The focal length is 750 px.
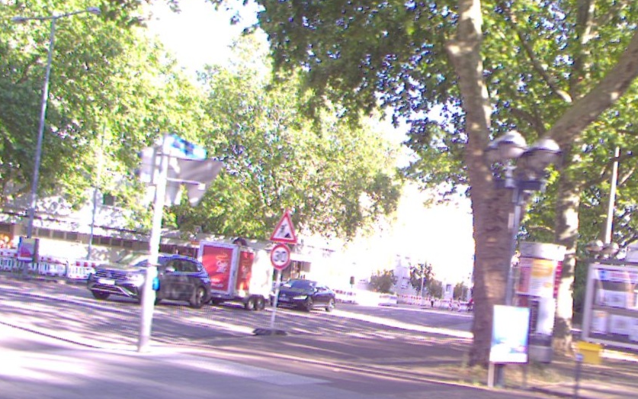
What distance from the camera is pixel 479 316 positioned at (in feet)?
44.7

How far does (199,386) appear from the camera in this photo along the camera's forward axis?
8898 mm

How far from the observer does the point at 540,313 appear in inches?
672

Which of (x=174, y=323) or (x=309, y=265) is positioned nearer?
(x=174, y=323)

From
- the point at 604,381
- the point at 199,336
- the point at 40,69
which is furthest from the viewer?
the point at 40,69

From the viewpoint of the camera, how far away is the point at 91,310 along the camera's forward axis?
789 inches

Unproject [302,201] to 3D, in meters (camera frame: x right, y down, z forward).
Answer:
(-1.14, 0.21, 63.42)

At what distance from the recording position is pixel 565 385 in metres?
11.8

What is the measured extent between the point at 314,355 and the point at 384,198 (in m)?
42.0

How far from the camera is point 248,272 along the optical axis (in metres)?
29.9

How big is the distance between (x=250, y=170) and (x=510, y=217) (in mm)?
56964

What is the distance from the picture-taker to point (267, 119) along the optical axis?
5987 cm

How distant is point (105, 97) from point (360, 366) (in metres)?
32.0

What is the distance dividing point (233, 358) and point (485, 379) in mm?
4232

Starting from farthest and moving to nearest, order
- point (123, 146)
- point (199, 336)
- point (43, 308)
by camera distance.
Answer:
point (123, 146)
point (43, 308)
point (199, 336)

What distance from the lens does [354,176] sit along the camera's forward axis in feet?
180

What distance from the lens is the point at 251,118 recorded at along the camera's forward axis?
5729 centimetres

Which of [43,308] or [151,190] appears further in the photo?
[43,308]

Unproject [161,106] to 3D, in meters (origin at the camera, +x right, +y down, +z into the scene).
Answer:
(-9.21, -5.24, 50.26)

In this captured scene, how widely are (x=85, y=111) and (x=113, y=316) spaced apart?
25207 millimetres

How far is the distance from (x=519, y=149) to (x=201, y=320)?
41.7 ft

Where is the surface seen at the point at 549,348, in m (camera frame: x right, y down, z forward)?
(5.44, 3.34, 17.01)

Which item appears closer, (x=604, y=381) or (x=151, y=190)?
(x=151, y=190)
